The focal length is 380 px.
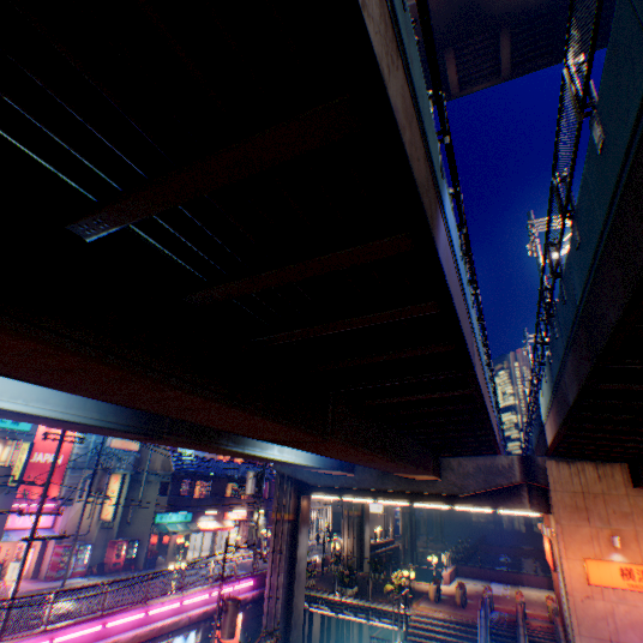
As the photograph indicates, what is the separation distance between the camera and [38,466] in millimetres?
25704

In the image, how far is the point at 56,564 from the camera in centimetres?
2564

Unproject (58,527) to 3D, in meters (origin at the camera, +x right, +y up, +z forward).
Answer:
(-18.69, -14.59, 26.79)

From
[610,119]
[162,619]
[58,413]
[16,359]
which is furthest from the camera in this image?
[162,619]

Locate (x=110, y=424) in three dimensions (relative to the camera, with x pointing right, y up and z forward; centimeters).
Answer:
(-556, -271, 998)

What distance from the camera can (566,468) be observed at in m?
20.4

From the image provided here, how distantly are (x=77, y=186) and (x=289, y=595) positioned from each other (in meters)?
28.8

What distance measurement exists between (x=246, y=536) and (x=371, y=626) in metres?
15.9

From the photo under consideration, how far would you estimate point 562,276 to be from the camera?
9433 millimetres

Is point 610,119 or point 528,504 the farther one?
point 528,504

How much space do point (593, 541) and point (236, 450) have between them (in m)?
17.8

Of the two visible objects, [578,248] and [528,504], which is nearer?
[578,248]

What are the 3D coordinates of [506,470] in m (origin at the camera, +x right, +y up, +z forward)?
(10.32, -8.36, 21.72)

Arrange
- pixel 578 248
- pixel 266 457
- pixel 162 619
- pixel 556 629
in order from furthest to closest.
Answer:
pixel 556 629
pixel 162 619
pixel 266 457
pixel 578 248

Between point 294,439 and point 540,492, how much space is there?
19.0 meters

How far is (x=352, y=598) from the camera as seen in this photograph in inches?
1039

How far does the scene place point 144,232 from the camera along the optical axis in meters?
4.45

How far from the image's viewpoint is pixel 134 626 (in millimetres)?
17835

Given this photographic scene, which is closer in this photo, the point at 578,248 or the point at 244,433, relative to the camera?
the point at 578,248

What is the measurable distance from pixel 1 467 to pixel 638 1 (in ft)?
103

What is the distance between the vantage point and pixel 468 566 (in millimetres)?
36581

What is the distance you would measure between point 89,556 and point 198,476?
11045mm

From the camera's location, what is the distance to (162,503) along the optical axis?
32.0 m
